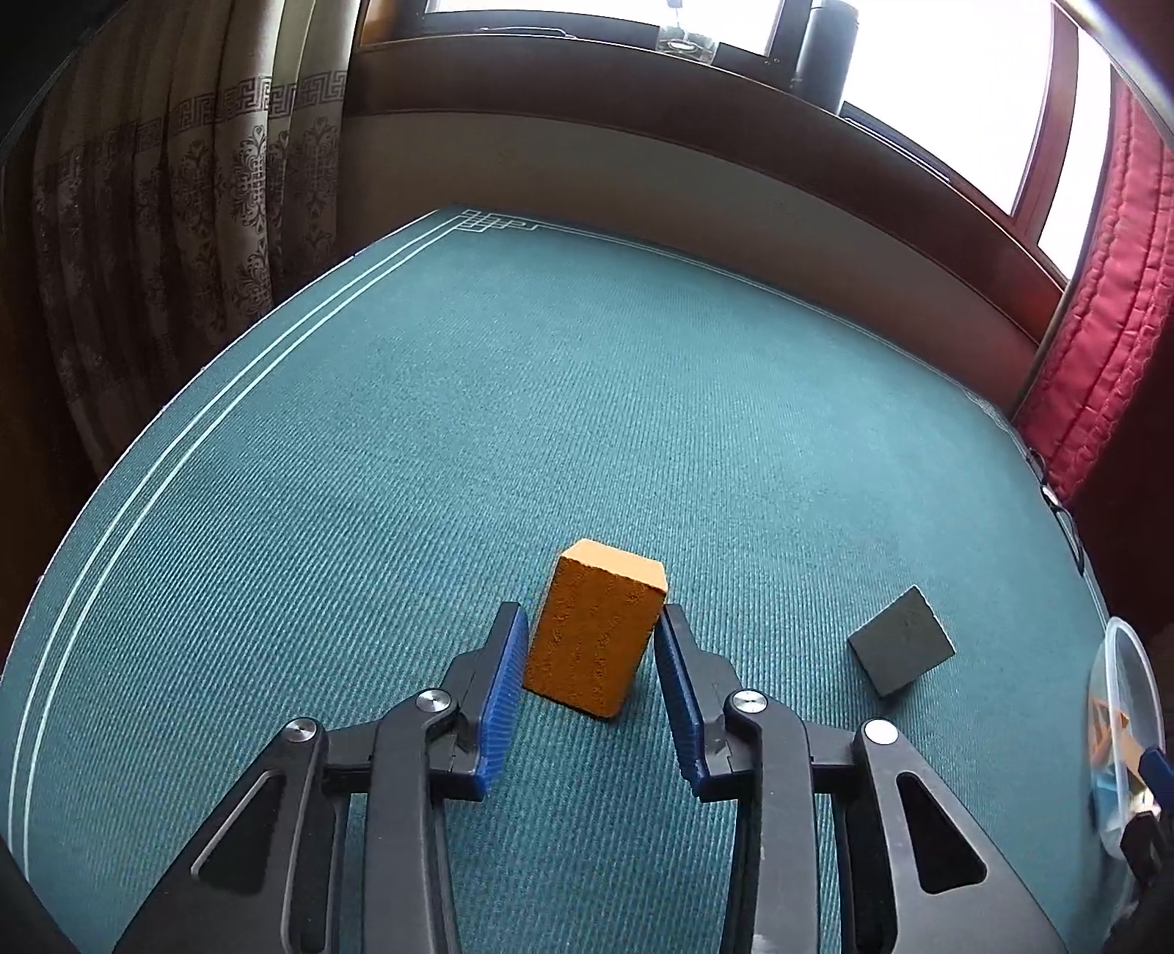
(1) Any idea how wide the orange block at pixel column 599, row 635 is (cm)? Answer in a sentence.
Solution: The estimated width of the orange block at pixel column 599, row 635 is 2.9 cm.
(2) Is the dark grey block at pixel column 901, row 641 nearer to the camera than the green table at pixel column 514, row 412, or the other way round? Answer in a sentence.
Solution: Between the dark grey block at pixel column 901, row 641 and the green table at pixel column 514, row 412, the nearer to the camera turns out to be the dark grey block.
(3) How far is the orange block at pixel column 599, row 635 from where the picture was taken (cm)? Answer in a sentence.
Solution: Measured from the camera, the orange block at pixel column 599, row 635 is 11.5 cm away.
